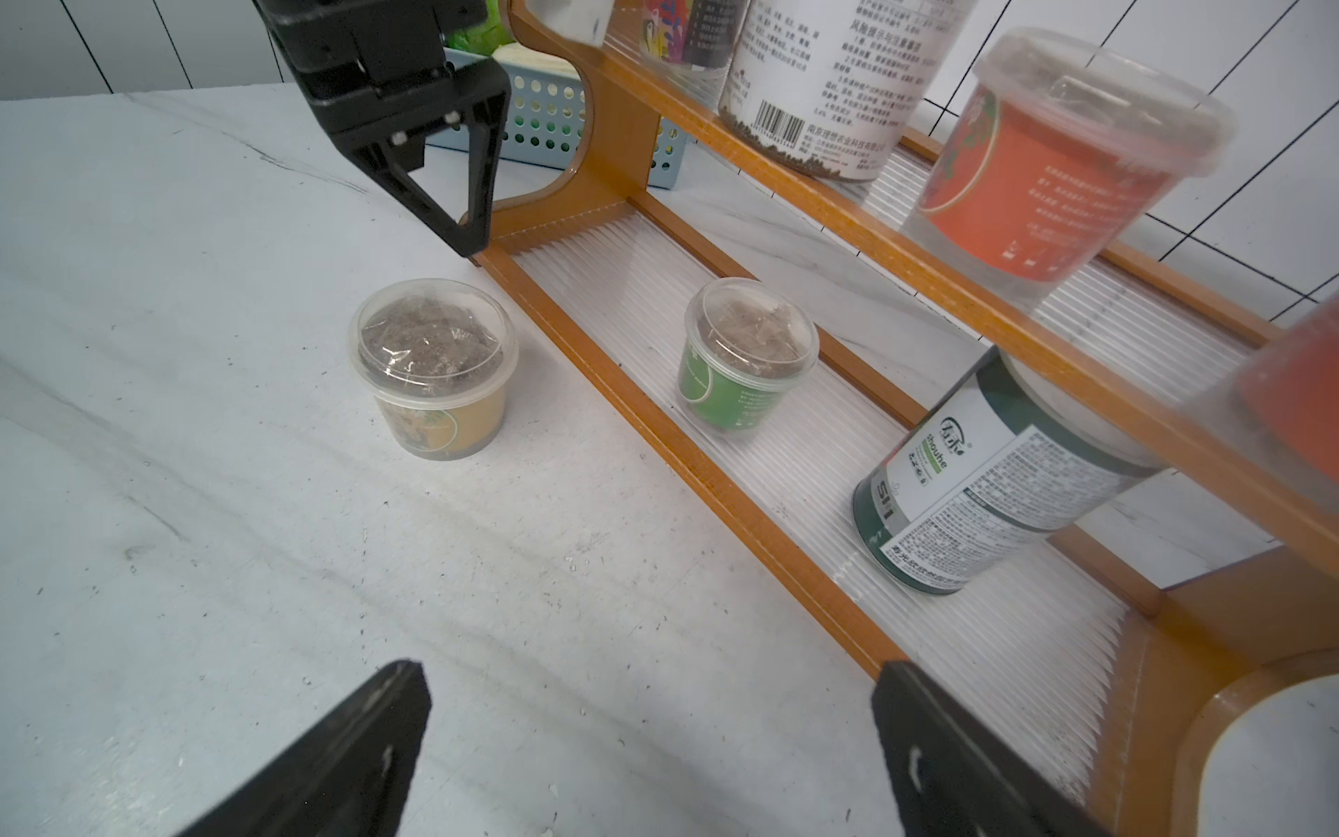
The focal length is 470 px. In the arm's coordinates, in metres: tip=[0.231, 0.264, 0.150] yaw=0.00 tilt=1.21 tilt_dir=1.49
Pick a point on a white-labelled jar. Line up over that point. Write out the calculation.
White-labelled jar: pixel (818, 79)
Going straight down, the gripper lands at: (586, 781)
Error right in the image ≈ 0.049 m
Error up in the image ≈ 0.187 m
Image right, in the arm's axes = (cos(yaw), sin(yaw)) = (cos(0.00), sin(0.00)) = (1.000, 0.000)
Image up, in the arm's axes = (-sin(yaw), cos(yaw)) = (0.000, 1.000)
Move = error right × image right + error up × image up = 0.049 × (1.000, 0.000) + 0.187 × (0.000, 1.000) = (0.049, 0.187) m
New position = tip + move = (0.231, 0.264) + (0.049, 0.187) = (0.280, 0.451) m
Distance to move = √(0.049² + 0.187²) = 0.193 m
Lined up before moving (within 0.02 m)? 0.193 ≥ 0.02, so no
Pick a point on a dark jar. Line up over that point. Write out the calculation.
Dark jar: pixel (992, 464)
Going straight down, the gripper lands at: (586, 781)
Error right in the image ≈ 0.152 m
Error up in the image ≈ 0.095 m
Image right, in the arm's axes = (cos(yaw), sin(yaw)) = (cos(0.00), sin(0.00)) = (1.000, 0.000)
Image up, in the arm's axes = (-sin(yaw), cos(yaw)) = (0.000, 1.000)
Move = error right × image right + error up × image up = 0.152 × (1.000, 0.000) + 0.095 × (0.000, 1.000) = (0.152, 0.095) m
New position = tip + move = (0.231, 0.264) + (0.152, 0.095) = (0.383, 0.359) m
Distance to move = √(0.152² + 0.095²) = 0.179 m
Lined up before moving (within 0.02 m)? 0.179 ≥ 0.02, so no
